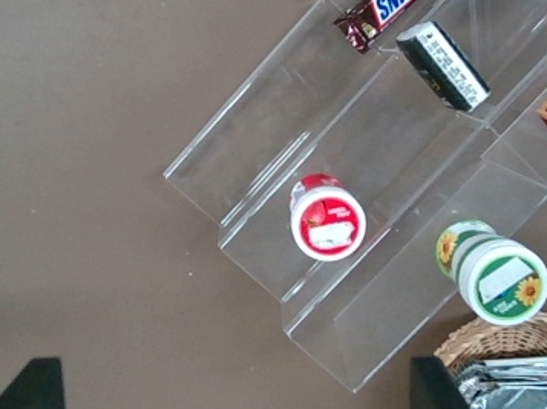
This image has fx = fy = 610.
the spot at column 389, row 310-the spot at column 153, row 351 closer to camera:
the spot at column 389, row 310
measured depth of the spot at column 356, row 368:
528 mm
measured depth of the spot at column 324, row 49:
583 mm
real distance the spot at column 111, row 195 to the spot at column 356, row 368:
289 mm
